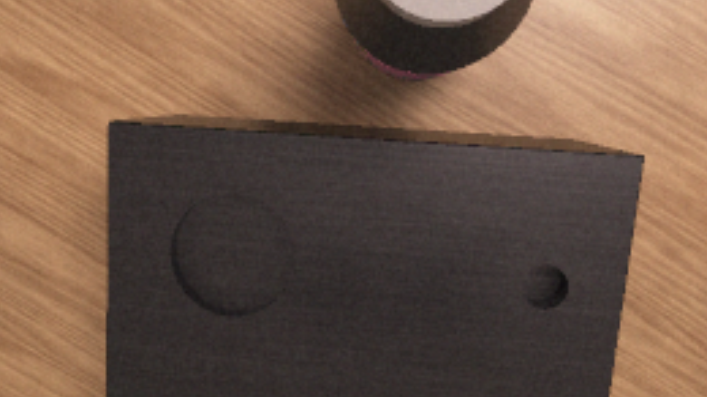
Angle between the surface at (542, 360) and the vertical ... 90 degrees
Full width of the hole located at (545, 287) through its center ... 12 mm
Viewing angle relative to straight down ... 7 degrees
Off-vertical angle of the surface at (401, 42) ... 18 degrees
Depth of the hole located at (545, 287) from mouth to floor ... 10 mm
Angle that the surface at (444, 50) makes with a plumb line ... 18 degrees
